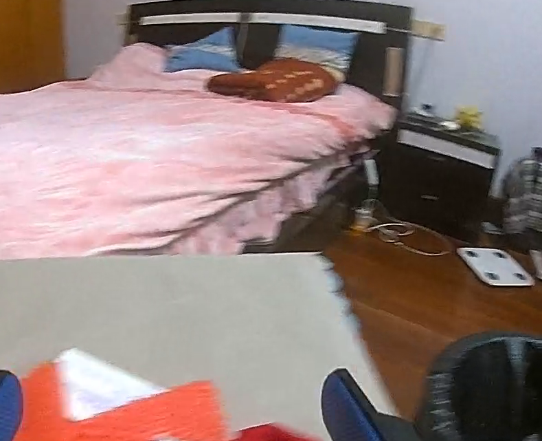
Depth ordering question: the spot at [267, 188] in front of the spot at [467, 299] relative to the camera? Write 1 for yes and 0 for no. 1
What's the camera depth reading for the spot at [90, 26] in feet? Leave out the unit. 9.9
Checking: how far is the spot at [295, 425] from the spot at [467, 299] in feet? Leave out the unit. 4.4
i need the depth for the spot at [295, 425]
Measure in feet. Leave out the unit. 1.0
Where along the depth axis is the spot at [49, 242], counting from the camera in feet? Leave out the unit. 1.8
